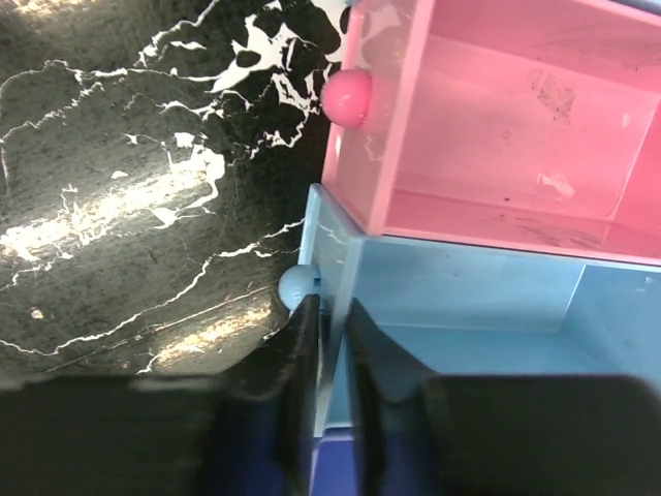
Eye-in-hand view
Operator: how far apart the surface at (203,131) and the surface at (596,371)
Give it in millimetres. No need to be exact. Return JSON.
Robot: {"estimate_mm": 231}
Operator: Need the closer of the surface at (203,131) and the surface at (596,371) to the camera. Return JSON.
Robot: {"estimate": "surface at (203,131)"}
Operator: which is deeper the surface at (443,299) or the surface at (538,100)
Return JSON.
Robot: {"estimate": "surface at (443,299)"}
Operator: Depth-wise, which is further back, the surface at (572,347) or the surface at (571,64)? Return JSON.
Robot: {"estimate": "surface at (572,347)"}
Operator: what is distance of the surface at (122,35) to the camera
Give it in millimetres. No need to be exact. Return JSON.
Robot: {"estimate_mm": 149}
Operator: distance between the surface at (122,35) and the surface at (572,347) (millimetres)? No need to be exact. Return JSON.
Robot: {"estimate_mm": 270}
